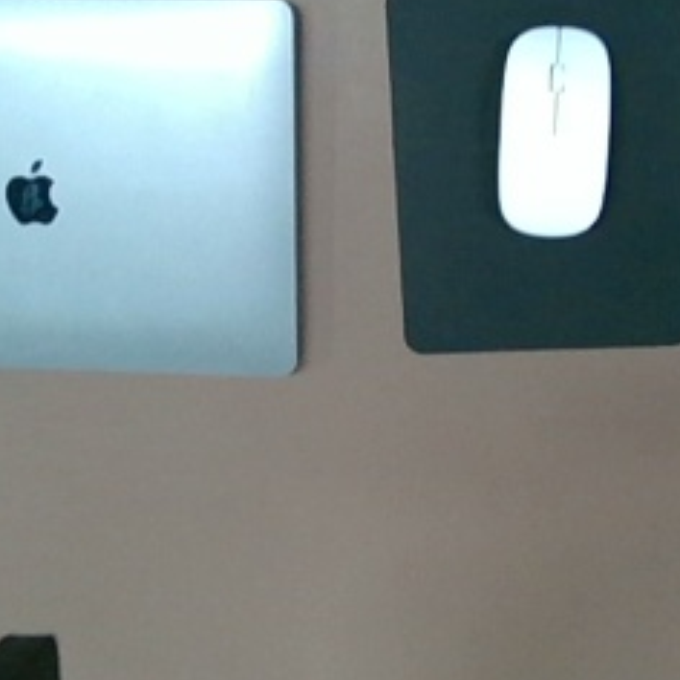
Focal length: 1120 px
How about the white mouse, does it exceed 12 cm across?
no
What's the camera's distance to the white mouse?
60.0 cm
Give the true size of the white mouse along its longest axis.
11.4 cm
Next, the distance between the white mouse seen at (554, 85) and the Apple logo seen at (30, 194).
30.0 cm
